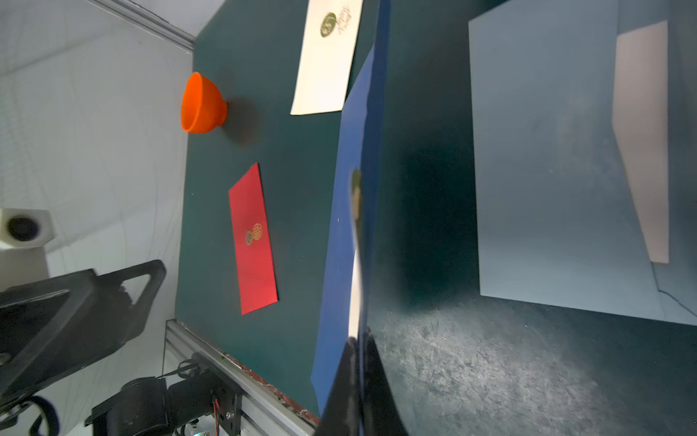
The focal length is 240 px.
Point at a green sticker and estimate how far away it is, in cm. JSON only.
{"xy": [330, 20], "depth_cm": 33.0}
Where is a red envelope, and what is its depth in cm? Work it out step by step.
Pixel: (255, 276)
Edge pixels: (245, 174), (259, 307)
Apparent size = sqrt((259 - 245)**2 + (307 - 174)**2) = 134 px
Real size ~ 21.8 cm
Distance = focal length * real size / apparent size = 240 * 21.8 / 134 = 39.0 cm
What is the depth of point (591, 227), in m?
0.16
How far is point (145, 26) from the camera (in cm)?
60.9
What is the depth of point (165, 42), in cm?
64.2
